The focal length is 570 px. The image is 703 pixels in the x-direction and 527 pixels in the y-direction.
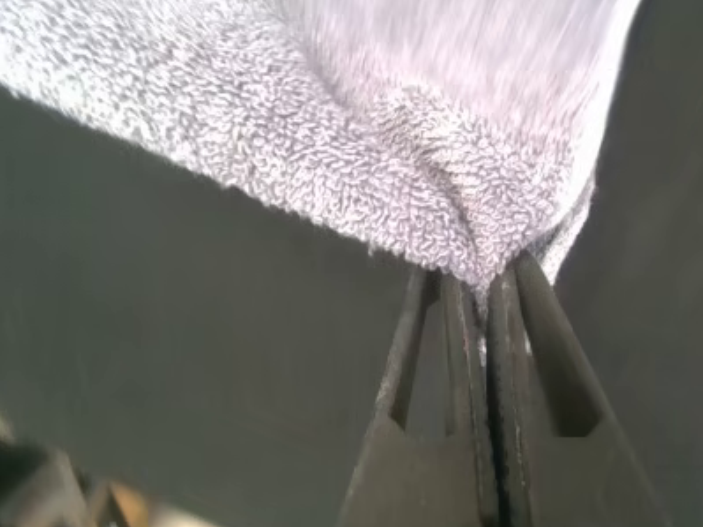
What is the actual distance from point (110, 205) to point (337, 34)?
0.117m

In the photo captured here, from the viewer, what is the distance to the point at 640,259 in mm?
225

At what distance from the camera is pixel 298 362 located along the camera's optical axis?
0.253 meters

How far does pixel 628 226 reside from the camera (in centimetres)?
22.3

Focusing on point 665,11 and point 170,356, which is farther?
point 170,356

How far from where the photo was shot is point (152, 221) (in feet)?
0.806

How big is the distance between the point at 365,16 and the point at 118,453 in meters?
0.217

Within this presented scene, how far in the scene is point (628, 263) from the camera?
226 millimetres

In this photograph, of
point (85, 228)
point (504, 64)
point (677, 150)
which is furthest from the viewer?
point (85, 228)

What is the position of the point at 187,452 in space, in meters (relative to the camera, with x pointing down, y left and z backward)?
(0.086, 0.074, -0.269)

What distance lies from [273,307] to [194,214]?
0.163 feet

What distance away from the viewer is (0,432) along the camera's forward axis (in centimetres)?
27.6

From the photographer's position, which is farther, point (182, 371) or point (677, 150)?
point (182, 371)

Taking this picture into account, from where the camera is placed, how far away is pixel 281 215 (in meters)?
0.239

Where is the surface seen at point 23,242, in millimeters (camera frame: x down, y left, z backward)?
(-8, 134, -254)

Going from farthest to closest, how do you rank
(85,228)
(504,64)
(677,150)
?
1. (85,228)
2. (677,150)
3. (504,64)

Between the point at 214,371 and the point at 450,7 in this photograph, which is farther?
the point at 214,371

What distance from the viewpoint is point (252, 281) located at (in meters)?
0.246

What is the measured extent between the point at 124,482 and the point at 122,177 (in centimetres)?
14.0

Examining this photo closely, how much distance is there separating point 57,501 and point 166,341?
0.332 feet

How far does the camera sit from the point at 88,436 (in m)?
0.272

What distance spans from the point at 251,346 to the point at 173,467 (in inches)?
2.84

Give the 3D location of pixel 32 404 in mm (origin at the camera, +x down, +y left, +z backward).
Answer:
(63, 140, -271)
